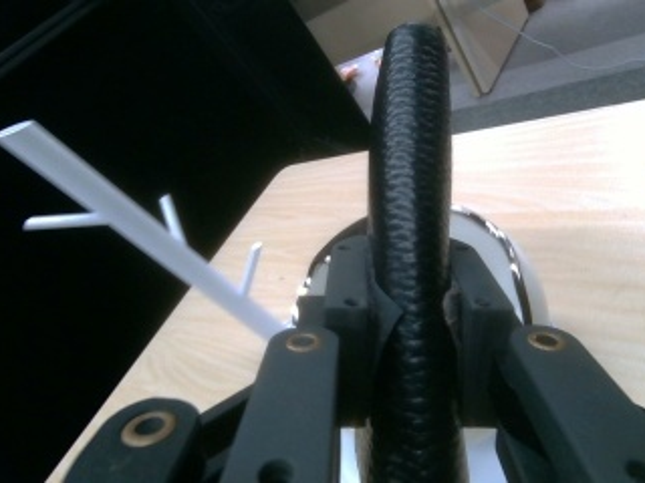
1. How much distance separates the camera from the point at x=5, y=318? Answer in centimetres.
76.1 cm
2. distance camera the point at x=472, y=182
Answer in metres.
0.395 m
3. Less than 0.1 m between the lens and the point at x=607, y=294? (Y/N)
N
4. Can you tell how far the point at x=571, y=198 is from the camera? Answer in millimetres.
316 mm
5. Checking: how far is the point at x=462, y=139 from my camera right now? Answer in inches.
17.6 in
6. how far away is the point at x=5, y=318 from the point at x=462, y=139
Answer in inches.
30.4 in
